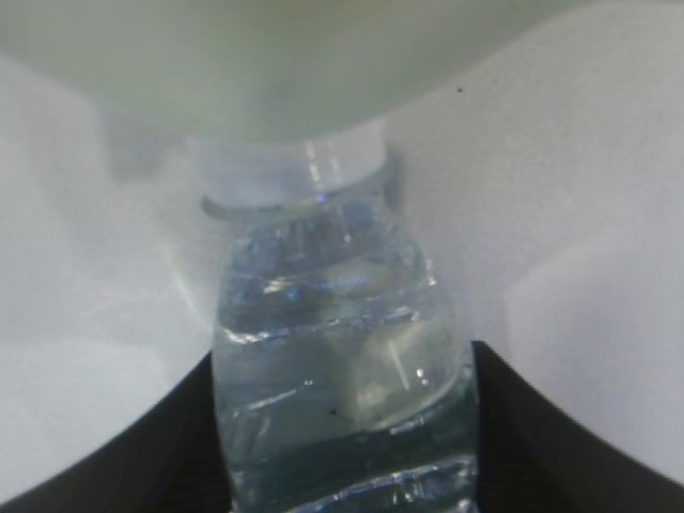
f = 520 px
> How far from the camera would you say the spot at (579, 27) is?
around 114 millimetres
> What's the camera's distance to the spot at (190, 26)?
around 108 millimetres
> The spot at (88, 27): less than 58 millimetres from camera? Reply YES or NO.
NO
> What's the distance from my viewpoint to the spot at (362, 195)?
around 125 millimetres
> Measured from the camera, is the spot at (512, 51) farther than the spot at (442, 291)? Reply YES or NO.
NO
> Camera distance of the spot at (477, 456)?
around 102 millimetres
